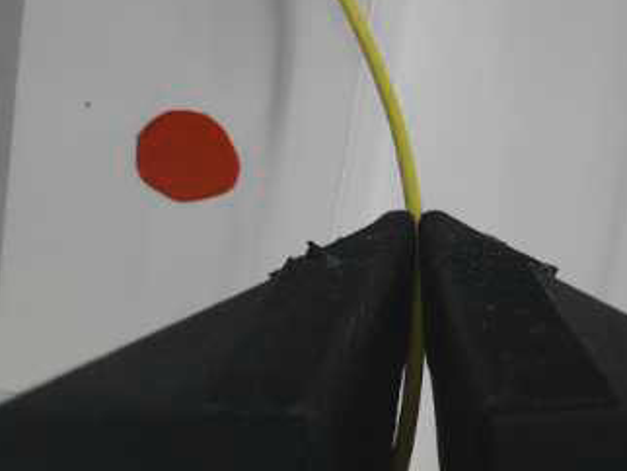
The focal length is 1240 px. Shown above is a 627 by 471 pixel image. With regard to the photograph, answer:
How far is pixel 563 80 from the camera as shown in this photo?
0.212 metres

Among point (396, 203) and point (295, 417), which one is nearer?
point (295, 417)

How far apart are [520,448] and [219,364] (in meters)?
0.024

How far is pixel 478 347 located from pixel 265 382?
22mm

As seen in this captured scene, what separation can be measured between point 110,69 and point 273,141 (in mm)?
28

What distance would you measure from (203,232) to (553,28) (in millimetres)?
69

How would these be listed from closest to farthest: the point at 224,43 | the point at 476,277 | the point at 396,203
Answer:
the point at 476,277
the point at 224,43
the point at 396,203

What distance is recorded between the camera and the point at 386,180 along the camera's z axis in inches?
8.64

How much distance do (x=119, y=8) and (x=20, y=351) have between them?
0.200ft

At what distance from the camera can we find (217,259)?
206 millimetres

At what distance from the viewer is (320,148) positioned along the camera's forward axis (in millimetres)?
199

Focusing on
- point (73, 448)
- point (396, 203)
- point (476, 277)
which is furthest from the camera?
point (396, 203)

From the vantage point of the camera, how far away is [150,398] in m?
0.081

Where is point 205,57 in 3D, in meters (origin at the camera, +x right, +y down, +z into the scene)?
(-0.017, -0.028, 0.196)

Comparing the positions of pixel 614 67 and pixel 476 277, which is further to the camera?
pixel 614 67

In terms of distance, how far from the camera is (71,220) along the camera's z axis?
0.673 ft

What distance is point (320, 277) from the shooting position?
0.396ft

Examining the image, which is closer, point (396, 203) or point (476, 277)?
point (476, 277)

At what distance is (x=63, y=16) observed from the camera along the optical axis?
0.642 ft

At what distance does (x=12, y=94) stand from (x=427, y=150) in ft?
0.236

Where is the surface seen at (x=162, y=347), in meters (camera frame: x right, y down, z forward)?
(-0.011, 0.008, 0.095)

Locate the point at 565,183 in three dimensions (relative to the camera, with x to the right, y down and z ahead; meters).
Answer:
(0.045, -0.009, 0.217)

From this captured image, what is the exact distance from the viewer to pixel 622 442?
74 mm
